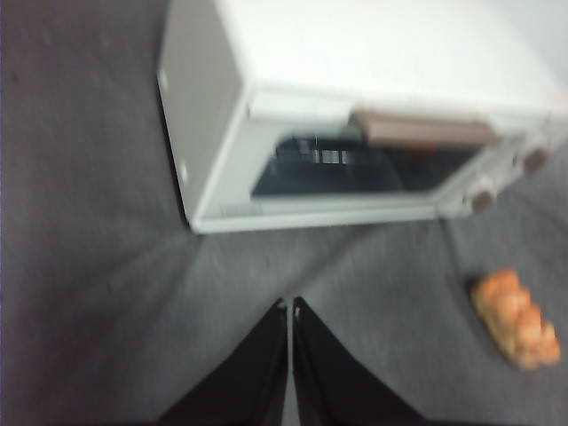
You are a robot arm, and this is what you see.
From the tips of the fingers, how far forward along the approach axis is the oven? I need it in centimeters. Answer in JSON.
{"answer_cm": 17.6}

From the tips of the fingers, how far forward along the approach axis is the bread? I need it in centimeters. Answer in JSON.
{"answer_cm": 26.0}

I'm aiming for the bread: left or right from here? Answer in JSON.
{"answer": "right"}

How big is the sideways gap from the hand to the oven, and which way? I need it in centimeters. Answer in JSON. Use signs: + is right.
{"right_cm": 4.3}

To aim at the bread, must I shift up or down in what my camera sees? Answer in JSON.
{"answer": "down"}

